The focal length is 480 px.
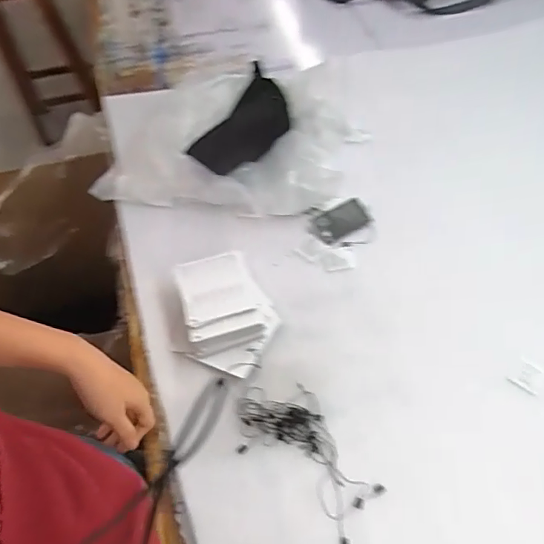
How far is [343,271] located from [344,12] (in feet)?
2.700

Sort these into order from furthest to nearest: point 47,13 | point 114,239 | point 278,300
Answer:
point 47,13 → point 114,239 → point 278,300

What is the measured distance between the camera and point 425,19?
120.6 centimetres

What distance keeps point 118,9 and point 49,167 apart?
0.438m

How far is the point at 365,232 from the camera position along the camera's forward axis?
748 millimetres

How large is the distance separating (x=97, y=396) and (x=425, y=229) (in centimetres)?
104.9

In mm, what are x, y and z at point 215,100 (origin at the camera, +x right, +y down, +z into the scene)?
(-94, -295, 847)

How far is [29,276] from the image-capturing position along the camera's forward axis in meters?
1.249

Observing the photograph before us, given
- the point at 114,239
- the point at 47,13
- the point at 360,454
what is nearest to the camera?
the point at 360,454

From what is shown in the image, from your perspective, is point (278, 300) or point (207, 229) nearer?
point (278, 300)

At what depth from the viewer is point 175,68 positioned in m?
1.034

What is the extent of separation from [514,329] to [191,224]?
0.853 meters

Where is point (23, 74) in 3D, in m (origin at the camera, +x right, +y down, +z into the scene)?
(-1.012, -0.815, 2.124)

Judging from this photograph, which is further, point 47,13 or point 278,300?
point 47,13

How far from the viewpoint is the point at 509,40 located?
1.129 metres

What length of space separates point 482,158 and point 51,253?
3.870ft

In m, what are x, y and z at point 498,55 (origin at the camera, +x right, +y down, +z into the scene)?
(0.558, -0.534, 1.128)

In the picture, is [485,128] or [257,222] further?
[485,128]

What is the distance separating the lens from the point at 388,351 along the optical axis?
0.631 metres

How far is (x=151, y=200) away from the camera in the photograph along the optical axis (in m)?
0.803

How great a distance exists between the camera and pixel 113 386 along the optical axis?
20.70 inches

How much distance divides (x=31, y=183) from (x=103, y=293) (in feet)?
0.988

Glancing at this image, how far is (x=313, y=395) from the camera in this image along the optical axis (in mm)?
595
